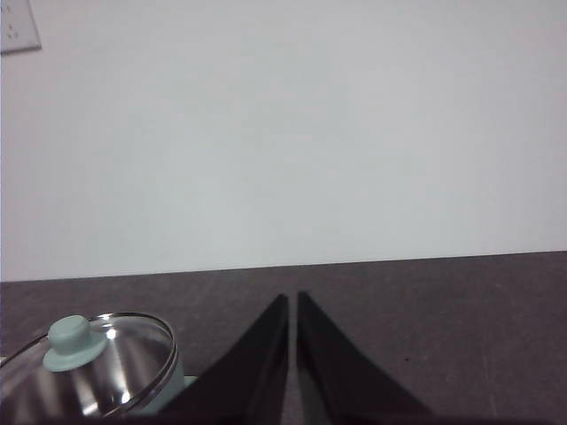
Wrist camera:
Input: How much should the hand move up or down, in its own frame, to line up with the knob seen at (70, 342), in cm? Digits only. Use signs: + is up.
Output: -14.0
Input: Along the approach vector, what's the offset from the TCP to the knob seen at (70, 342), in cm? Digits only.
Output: 15.6
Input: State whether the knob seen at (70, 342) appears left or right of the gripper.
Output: left
